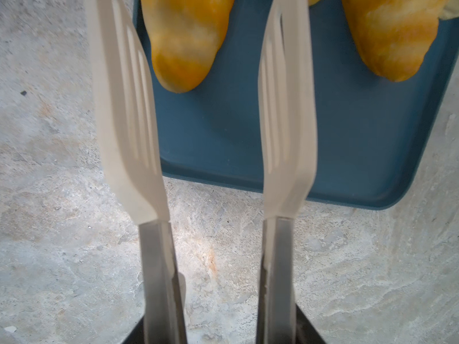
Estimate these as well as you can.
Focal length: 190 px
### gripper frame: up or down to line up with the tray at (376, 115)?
Up

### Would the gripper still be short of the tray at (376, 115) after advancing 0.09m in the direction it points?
Yes

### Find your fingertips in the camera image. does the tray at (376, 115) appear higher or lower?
Higher

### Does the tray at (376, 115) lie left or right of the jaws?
Right

